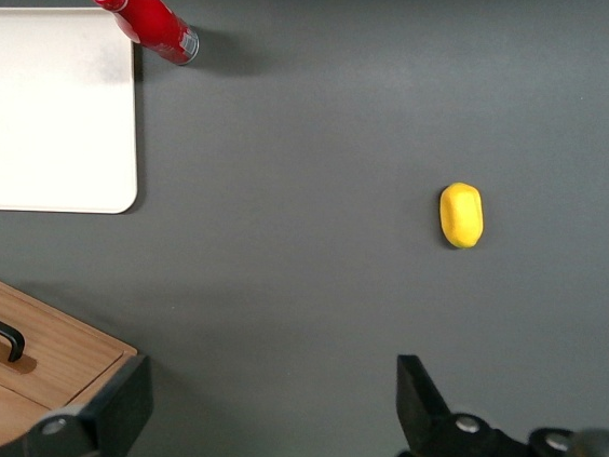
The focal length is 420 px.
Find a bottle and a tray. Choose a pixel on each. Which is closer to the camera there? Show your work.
Bottle: at (145, 19), depth ≈ 41.5 cm
Tray: at (39, 79), depth ≈ 55.1 cm
Comparison: 41.5 < 55.1
Answer: bottle
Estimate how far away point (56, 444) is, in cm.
9.2
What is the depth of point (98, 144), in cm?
55.8
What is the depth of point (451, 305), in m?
0.56
